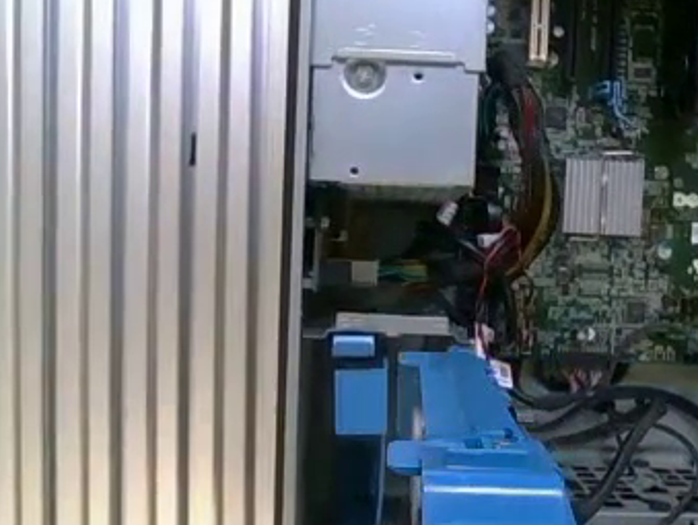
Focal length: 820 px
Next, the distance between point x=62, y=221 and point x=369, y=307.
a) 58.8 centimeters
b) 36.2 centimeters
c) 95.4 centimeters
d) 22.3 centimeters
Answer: d
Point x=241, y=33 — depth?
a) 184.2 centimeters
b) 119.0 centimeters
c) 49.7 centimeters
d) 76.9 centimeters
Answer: c
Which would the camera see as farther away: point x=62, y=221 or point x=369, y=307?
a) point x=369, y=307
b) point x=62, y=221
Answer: b
